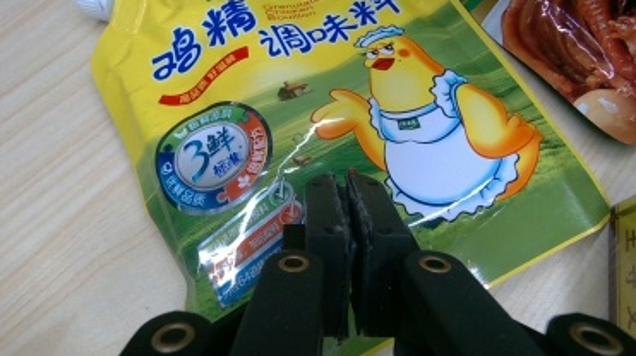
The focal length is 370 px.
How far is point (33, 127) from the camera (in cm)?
16.5
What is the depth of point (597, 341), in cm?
5.5
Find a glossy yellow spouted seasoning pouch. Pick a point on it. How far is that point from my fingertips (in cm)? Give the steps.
Where the fingertips would meet: pixel (340, 206), depth ≈ 11.4 cm
Glossy yellow spouted seasoning pouch: pixel (280, 79), depth ≈ 13.4 cm
Forward = object depth - fingertip depth = 13.4 - 11.4 = 2.0 cm
Right of the fingertips ≈ -2.0 cm
Down from the fingertips ≈ -4.4 cm
Distance = √(forward² + right² + down²) = √(2.0² + (-2.0)² + (-4.4)²) = 5.2 cm
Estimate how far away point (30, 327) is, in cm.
13.1
